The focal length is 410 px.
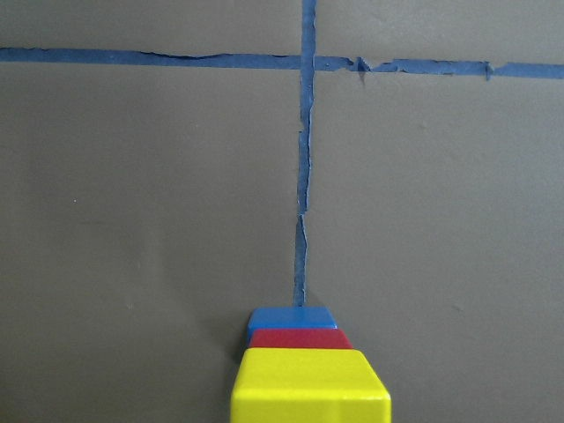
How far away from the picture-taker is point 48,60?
0.919 feet

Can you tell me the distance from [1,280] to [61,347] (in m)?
0.061

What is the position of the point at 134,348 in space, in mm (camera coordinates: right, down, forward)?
(-100, 91, 277)

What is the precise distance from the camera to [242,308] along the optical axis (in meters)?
0.278

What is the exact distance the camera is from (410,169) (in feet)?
0.924

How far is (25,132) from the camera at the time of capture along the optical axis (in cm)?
27.9

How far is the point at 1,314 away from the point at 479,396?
330mm

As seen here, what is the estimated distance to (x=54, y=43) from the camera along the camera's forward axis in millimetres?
280

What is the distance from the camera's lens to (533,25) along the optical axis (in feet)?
0.935

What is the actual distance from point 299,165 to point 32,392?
23.7 cm

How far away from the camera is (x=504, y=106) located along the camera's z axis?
28.3 centimetres

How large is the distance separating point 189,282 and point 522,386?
0.783 ft

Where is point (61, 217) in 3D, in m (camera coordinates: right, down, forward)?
(-0.150, 0.002, 0.278)

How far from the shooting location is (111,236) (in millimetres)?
278

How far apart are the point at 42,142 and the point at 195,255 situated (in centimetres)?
12.9

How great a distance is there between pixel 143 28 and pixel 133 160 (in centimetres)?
9.1

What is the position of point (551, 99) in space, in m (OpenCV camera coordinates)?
(0.187, -0.080, 0.284)

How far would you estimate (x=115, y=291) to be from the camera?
278 mm
